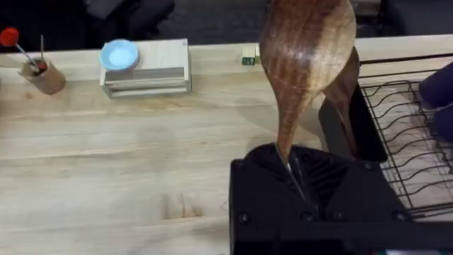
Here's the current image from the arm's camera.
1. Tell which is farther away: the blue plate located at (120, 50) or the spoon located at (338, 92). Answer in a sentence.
Of the pair the blue plate located at (120, 50) and the spoon located at (338, 92), the one farther out is the blue plate.
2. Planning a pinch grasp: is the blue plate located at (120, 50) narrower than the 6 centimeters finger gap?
no
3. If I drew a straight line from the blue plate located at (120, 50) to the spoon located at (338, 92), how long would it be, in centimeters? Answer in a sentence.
Measured in 3D, the distance from the blue plate located at (120, 50) to the spoon located at (338, 92) is 44.1 centimeters.
